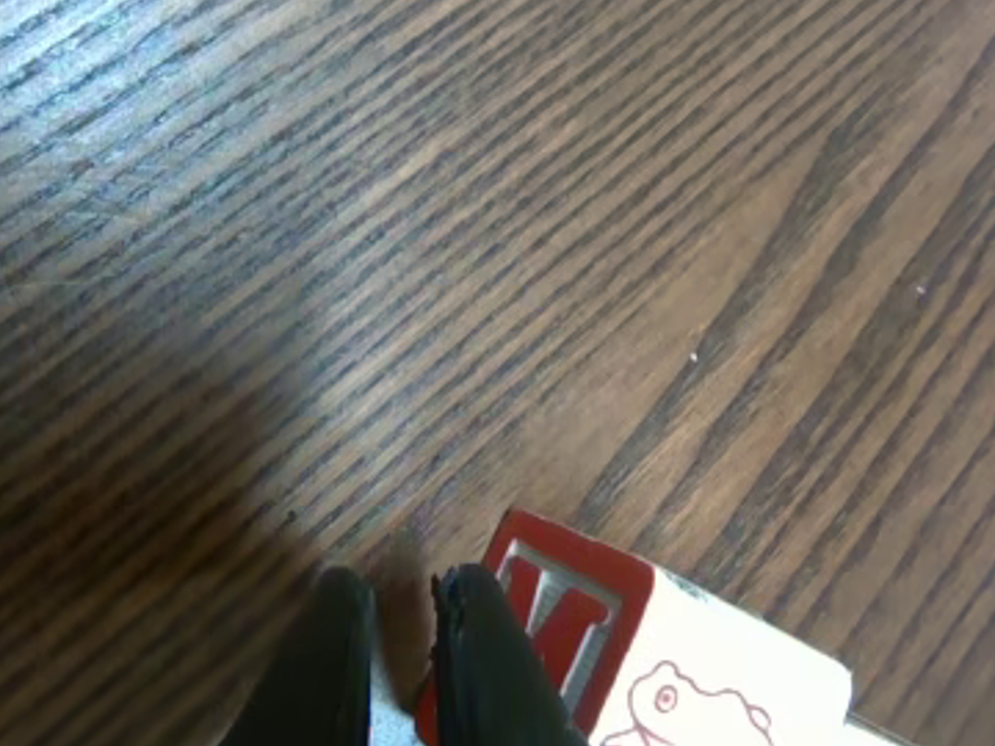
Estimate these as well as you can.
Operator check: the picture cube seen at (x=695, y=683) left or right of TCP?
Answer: Right.
